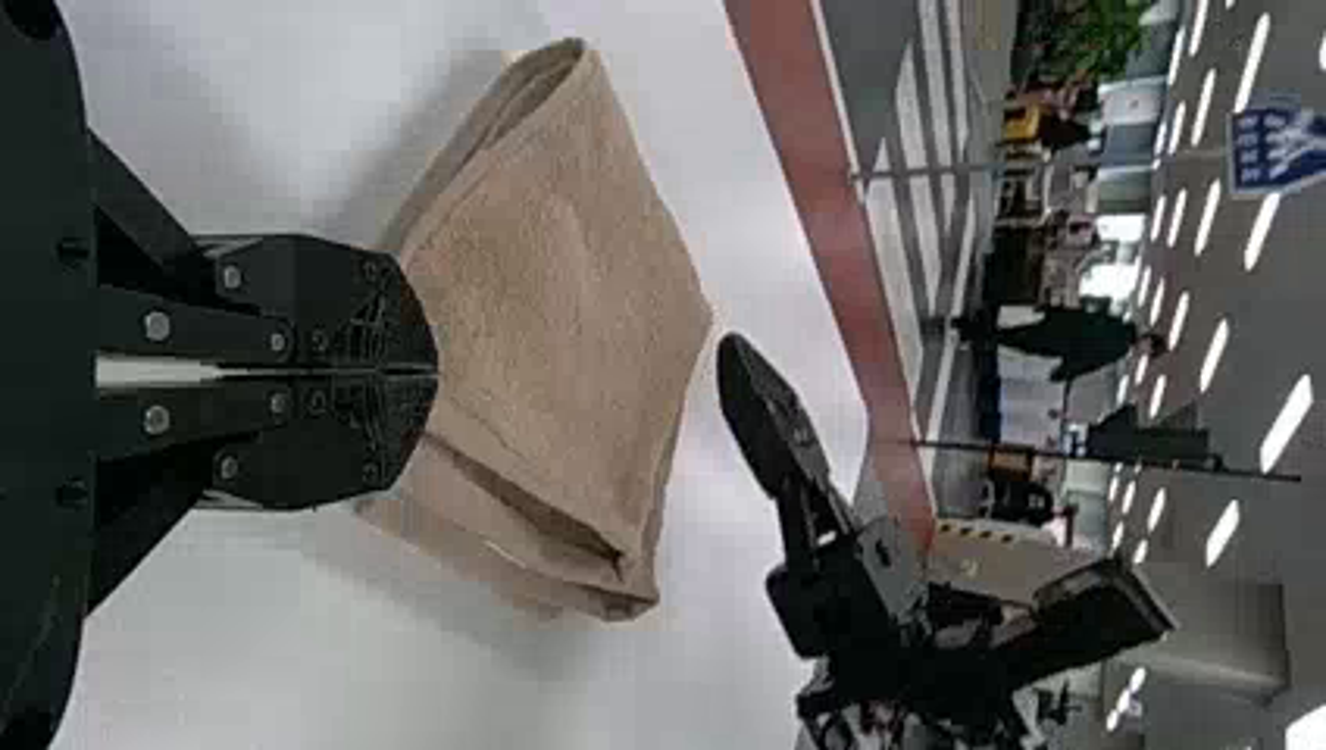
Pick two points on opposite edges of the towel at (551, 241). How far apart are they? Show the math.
Actual size ≈ 24.8 cm
Edges: (518, 600), (570, 43)
Size in pixels = sqrt((570 - 518)^2 + (600 - 43)^2) = 559 px
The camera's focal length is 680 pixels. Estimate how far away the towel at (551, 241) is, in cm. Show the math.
Distance = focal length * actual size / size in pixels = 680 * 24.8 / 559 = 30.2 cm
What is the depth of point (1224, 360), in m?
6.010
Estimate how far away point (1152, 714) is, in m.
6.596
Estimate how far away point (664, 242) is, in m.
0.369
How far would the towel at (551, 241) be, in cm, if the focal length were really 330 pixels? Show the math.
Distance = focal length * actual size / size in pixels = 330 * 24.8 / 559 = 14.6 cm
